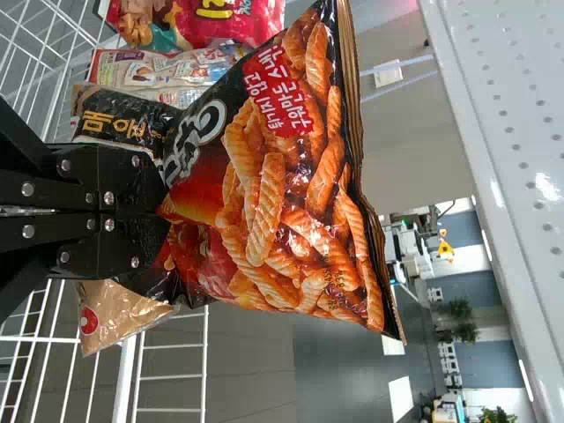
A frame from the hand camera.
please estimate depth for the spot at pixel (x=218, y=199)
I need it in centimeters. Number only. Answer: 15
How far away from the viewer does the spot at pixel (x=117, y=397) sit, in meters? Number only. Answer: 0.33
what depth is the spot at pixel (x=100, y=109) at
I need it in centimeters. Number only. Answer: 20
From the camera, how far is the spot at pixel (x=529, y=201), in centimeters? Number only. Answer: 24
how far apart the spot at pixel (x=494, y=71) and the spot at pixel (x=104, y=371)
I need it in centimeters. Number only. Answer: 61
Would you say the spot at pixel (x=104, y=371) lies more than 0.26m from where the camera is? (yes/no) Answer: yes
